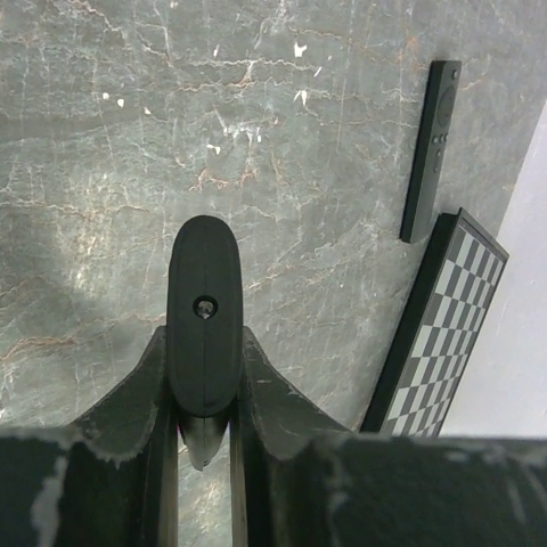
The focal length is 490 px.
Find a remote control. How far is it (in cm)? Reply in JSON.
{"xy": [445, 68], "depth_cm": 37.5}
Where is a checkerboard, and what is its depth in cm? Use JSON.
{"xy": [465, 259], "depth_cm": 54.8}
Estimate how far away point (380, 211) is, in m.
0.392
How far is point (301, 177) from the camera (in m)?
0.295
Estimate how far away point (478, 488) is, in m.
0.032
